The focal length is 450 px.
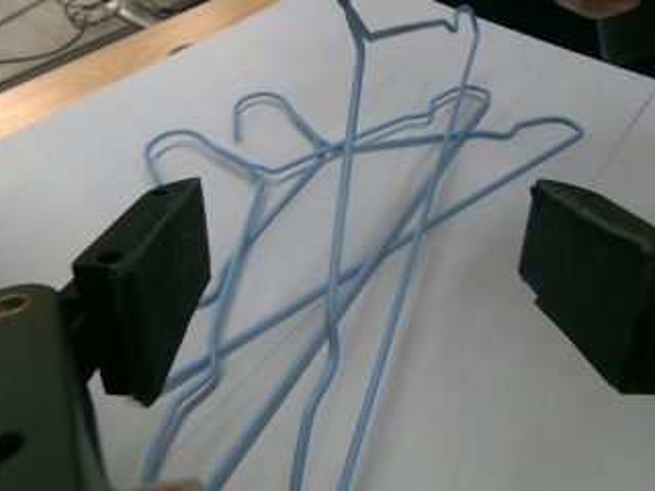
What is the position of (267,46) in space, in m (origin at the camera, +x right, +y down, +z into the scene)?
(-0.062, -0.204, 0.453)

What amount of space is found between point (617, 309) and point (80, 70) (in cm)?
52.6

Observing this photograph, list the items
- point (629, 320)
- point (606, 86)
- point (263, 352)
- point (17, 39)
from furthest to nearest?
point (17, 39) → point (606, 86) → point (263, 352) → point (629, 320)

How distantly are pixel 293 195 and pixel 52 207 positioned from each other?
0.564ft

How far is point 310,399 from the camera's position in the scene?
0.780 ft

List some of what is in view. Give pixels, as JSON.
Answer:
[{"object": "hangers", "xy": [348, 205]}]

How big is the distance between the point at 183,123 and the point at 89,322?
13.10 inches

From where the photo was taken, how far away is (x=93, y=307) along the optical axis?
7.6 cm

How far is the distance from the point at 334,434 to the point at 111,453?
11.1cm

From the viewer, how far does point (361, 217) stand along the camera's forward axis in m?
0.316

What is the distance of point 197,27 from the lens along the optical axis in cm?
51.7

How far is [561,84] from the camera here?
41.9 cm

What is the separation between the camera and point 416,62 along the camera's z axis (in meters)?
0.439

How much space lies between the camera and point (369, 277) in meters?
0.286

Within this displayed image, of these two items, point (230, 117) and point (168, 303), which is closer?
point (168, 303)

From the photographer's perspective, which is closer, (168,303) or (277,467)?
(168,303)

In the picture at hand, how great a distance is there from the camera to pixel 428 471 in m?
0.217

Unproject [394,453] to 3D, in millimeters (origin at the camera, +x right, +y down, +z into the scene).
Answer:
(33, 105, 222)
